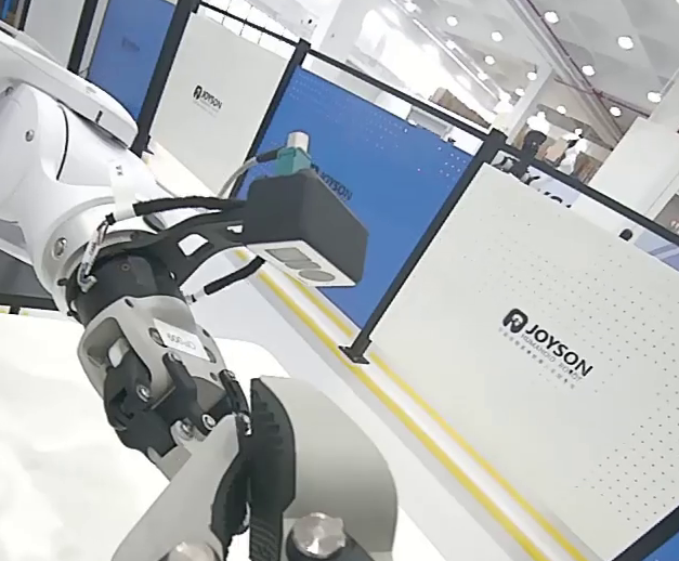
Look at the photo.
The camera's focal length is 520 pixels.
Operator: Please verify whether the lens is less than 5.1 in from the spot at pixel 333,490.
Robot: Yes
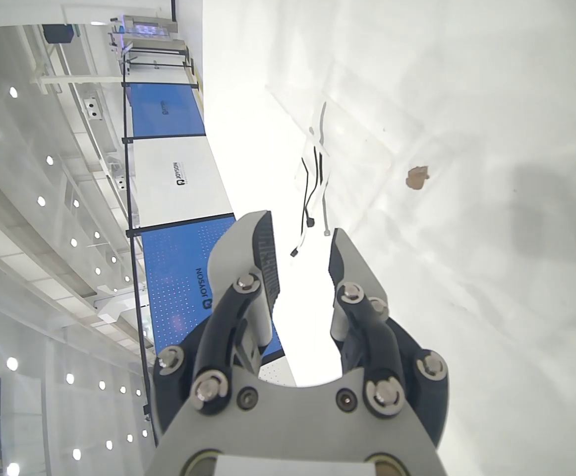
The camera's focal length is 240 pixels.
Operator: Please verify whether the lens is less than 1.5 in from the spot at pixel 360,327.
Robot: No
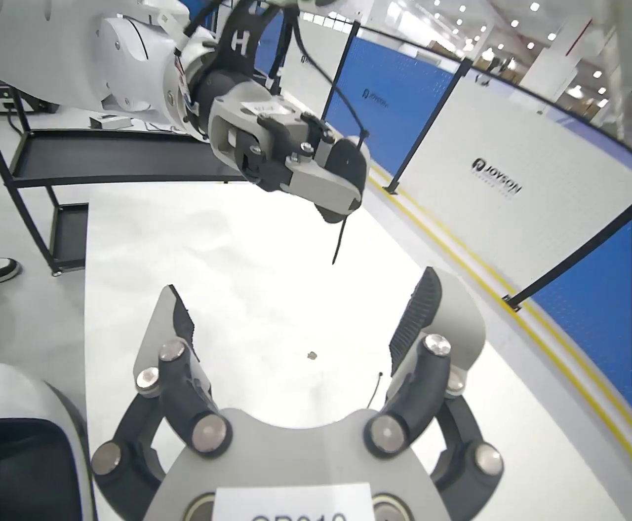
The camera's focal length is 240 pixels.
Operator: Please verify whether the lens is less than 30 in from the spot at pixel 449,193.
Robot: No
